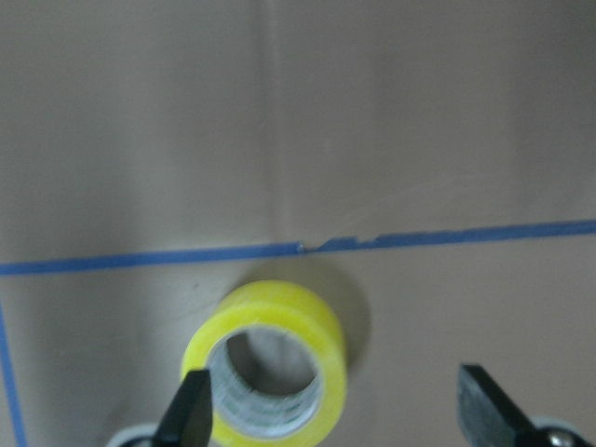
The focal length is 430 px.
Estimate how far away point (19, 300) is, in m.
0.342
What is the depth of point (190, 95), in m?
0.302
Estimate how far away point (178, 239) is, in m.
0.321
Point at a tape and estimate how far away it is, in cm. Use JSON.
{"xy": [251, 418], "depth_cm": 30.6}
